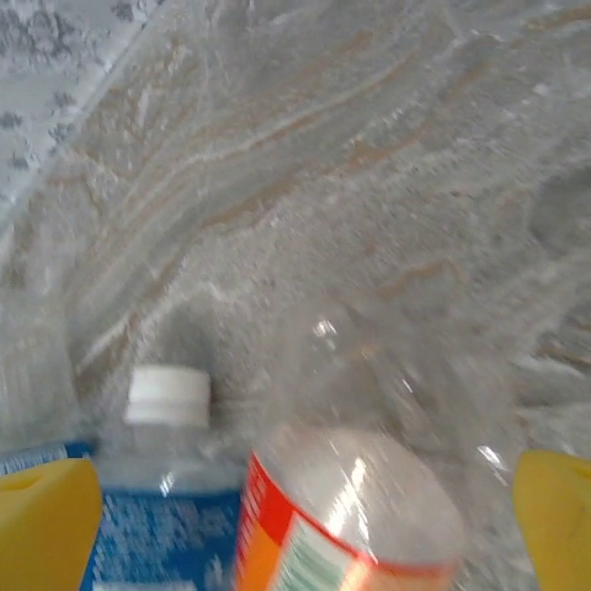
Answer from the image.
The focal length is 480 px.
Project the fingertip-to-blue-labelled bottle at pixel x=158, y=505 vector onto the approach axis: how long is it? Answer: The axial distance from the jaws to the blue-labelled bottle at pixel x=158, y=505 is 4cm.
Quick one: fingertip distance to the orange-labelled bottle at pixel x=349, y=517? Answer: The gap between the jaw tips and the orange-labelled bottle at pixel x=349, y=517 is about 2cm.
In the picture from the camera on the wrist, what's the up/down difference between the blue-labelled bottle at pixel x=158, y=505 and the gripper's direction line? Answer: In the end effector frame, the vertical misalignment between the approach axis and the blue-labelled bottle at pixel x=158, y=505 is 5cm down.
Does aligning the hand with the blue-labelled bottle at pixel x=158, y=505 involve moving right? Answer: No.
